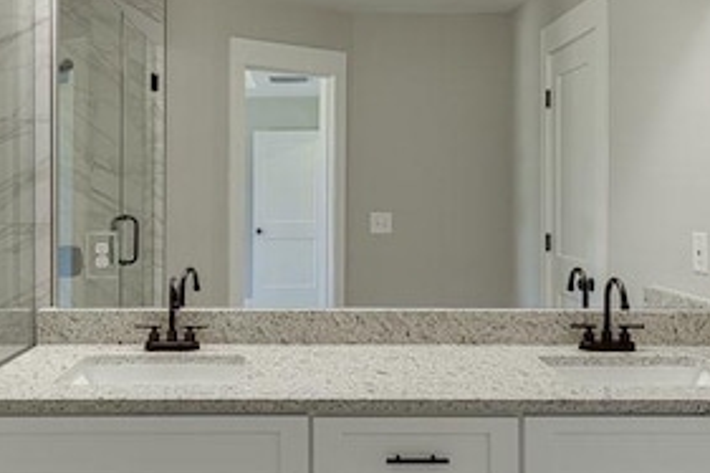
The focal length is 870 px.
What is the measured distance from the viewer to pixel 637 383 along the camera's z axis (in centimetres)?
233

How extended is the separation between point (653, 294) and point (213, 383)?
1235mm

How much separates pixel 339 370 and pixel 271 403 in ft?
1.06

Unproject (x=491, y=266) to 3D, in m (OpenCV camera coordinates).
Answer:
(0.37, 0.08, 2.50)

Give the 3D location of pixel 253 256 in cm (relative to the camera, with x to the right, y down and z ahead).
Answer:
(-29, 6, 243)

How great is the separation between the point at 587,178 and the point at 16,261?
5.15ft

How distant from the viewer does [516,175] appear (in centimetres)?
251

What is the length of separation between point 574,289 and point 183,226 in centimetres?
110

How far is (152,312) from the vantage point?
2371 mm

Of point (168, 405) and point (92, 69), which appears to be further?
point (92, 69)

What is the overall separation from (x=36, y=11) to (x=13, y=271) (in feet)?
2.35

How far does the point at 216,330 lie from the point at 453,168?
806mm

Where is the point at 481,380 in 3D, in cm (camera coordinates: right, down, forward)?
(28, 32, 203)

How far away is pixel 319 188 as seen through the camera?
97.2 inches

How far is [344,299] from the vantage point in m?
2.47

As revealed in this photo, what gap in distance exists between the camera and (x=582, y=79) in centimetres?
246

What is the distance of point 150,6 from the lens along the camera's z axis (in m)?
2.36

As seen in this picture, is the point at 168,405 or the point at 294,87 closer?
the point at 168,405

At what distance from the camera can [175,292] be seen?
7.71 ft

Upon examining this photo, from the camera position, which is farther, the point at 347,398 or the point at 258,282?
the point at 258,282

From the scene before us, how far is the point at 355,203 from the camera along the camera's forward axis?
2.47m
